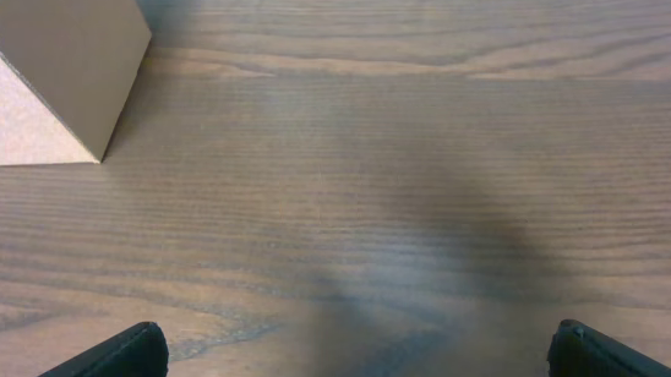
the box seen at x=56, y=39 depth estimate: 21.2 centimeters
the box left/right of gripper: left
the box above/below tool axis (wrist cam): up: 6.5 centimeters
